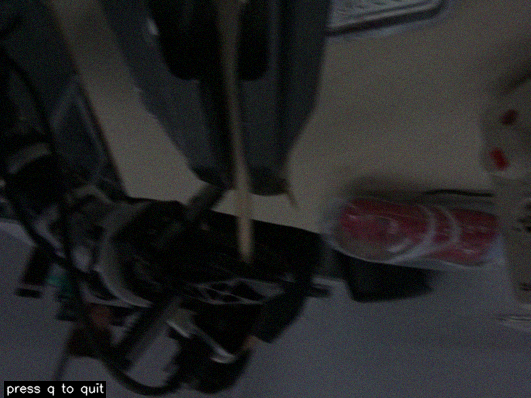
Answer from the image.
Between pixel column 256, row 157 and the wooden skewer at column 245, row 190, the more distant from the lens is the wooden skewer at column 245, row 190.
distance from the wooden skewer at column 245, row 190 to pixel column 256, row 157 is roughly 2.6 cm
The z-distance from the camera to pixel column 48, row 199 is 26.4 cm.
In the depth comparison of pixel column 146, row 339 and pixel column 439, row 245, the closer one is pixel column 146, row 339.
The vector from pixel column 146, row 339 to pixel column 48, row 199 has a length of 15.8 cm.
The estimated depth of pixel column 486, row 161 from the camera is 26.4 cm.
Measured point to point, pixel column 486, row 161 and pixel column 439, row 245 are 26.5 cm apart.
